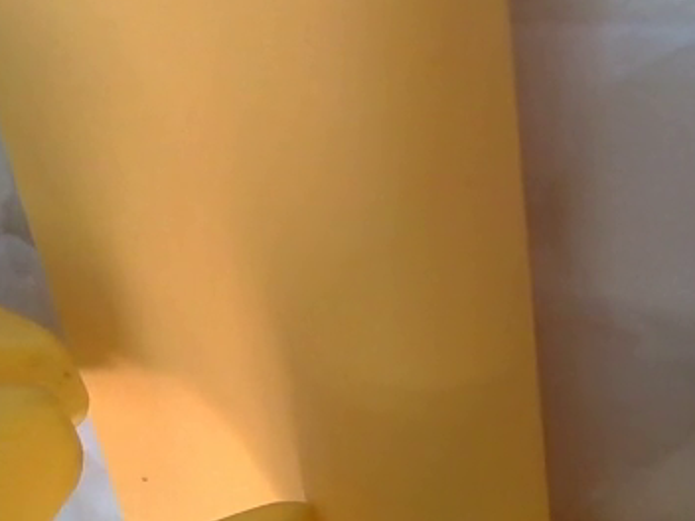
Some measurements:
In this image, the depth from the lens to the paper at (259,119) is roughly 0.076 metres.
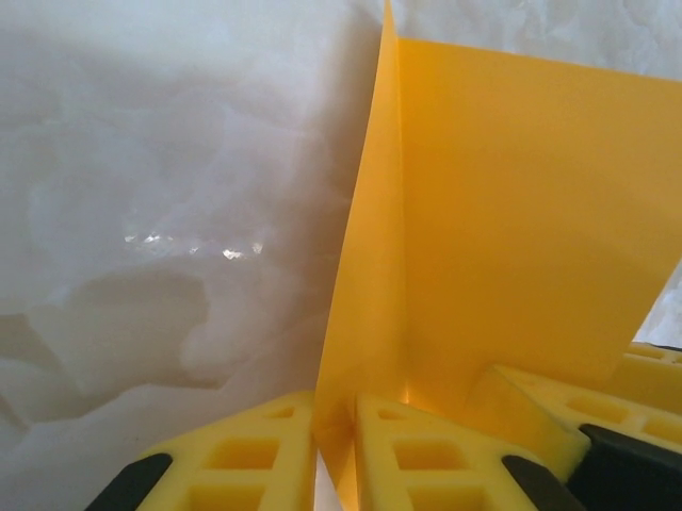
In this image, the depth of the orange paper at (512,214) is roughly 0.103 metres.
